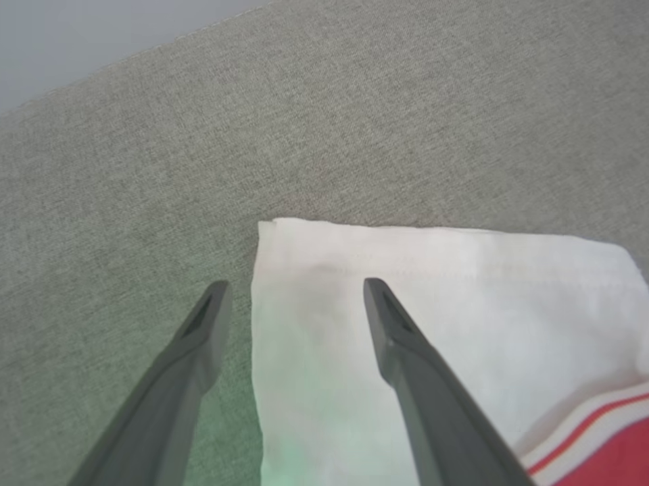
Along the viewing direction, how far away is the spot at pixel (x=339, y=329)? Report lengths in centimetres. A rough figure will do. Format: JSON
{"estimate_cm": 13}

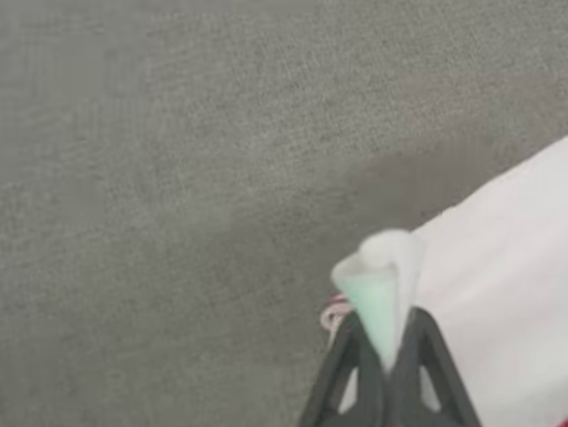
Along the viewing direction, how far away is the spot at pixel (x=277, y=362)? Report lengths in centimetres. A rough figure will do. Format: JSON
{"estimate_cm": 24}

